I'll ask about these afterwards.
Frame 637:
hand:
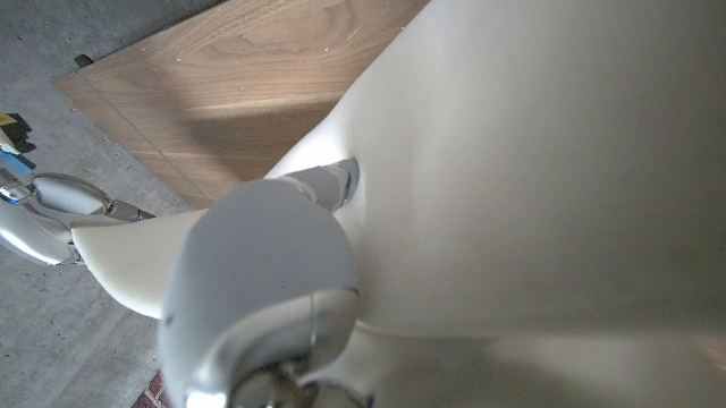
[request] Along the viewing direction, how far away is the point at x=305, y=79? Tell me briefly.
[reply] Roughly 317 millimeters from the viewpoint.
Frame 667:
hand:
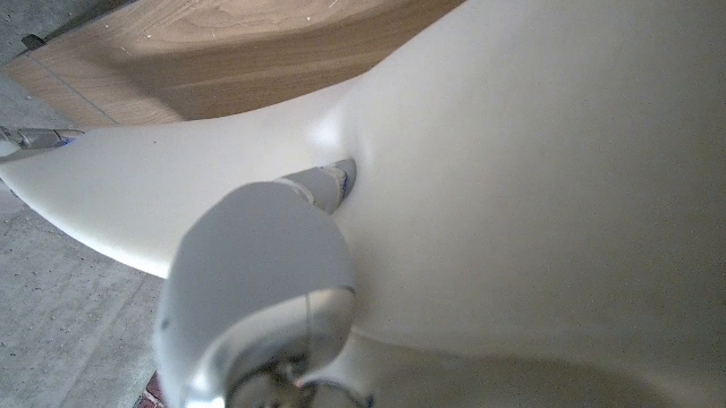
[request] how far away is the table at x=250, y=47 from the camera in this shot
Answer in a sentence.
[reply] The table at x=250, y=47 sits about 331 millimeters away.
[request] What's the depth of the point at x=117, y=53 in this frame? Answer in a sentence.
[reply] I'd estimate 428 millimeters.
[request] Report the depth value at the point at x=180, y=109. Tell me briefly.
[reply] 504 millimeters, roughly.
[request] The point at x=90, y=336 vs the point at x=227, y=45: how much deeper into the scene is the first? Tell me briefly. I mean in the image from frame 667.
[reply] 468 millimeters more distance.
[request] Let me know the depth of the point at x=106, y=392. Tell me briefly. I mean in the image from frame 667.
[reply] About 864 millimeters.
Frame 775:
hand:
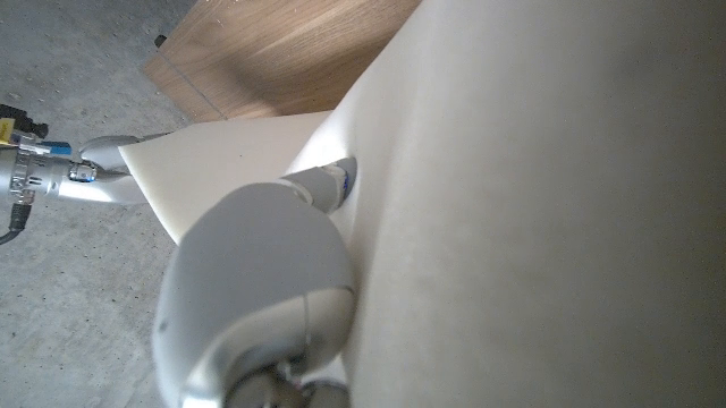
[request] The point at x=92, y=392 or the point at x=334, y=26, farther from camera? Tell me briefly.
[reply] the point at x=92, y=392
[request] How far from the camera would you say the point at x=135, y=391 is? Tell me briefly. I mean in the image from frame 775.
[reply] 844 millimeters, roughly.
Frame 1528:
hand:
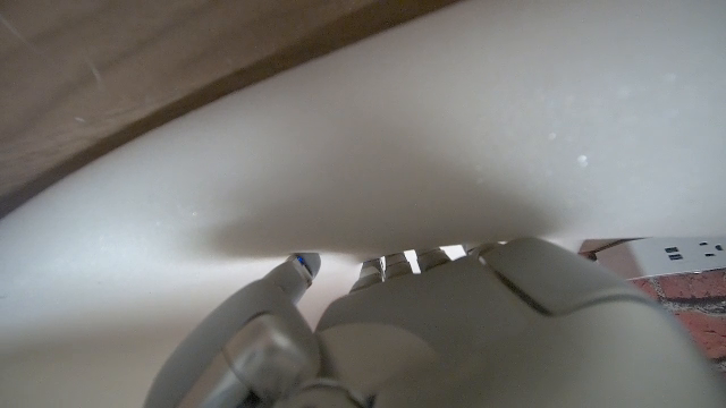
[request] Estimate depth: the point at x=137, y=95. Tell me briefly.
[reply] Roughly 73 millimeters from the viewpoint.
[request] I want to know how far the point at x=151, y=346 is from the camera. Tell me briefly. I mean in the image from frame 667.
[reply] Maybe 974 millimeters.
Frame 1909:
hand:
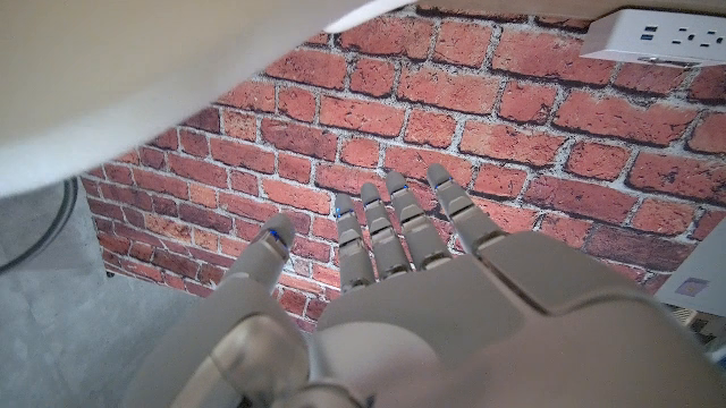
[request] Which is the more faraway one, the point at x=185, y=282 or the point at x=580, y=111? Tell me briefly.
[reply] The point at x=185, y=282, by depth.
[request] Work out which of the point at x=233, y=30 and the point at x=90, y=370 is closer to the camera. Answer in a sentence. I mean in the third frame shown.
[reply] The point at x=233, y=30 is nearer the lens.
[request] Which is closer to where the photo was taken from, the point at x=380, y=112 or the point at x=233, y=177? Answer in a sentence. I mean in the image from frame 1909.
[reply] The point at x=380, y=112 sits closer.
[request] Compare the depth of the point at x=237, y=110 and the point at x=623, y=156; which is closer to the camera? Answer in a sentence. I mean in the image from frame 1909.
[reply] The point at x=623, y=156 is the nearer one.
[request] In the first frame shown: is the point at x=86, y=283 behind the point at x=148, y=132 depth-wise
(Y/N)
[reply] Y
